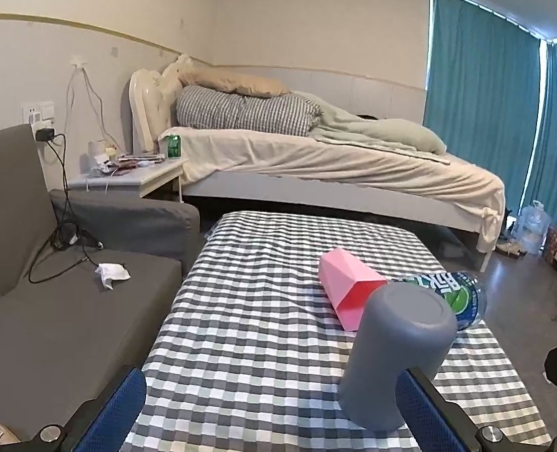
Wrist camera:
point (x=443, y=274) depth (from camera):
0.3 m.
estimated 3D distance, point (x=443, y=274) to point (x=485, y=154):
3.5 m.
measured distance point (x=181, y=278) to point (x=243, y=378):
0.7 m.
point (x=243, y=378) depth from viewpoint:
0.2 m.
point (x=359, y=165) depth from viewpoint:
1.5 m.
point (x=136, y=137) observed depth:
1.6 m.
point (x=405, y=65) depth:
2.7 m.
